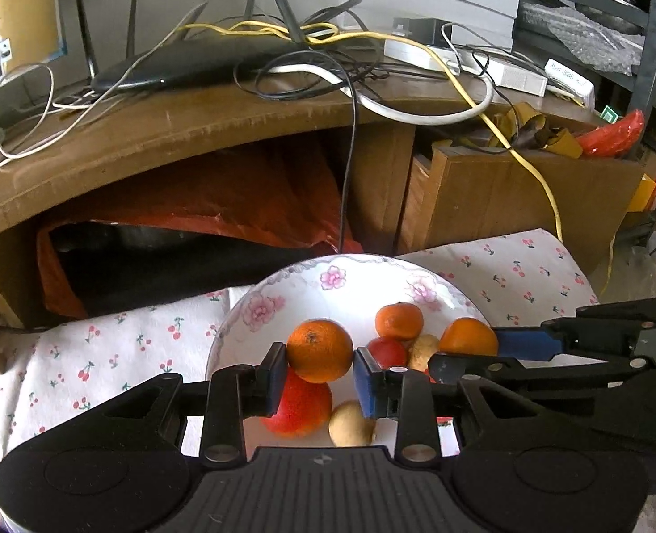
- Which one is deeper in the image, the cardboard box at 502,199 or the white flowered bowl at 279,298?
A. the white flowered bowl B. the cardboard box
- B
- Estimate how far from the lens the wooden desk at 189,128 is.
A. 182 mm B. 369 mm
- A
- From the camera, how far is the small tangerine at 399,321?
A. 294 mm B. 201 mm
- B
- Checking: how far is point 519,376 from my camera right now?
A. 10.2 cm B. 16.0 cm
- A
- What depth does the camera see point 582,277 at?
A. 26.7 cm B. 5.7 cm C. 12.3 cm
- A
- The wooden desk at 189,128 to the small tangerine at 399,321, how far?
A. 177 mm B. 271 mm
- A
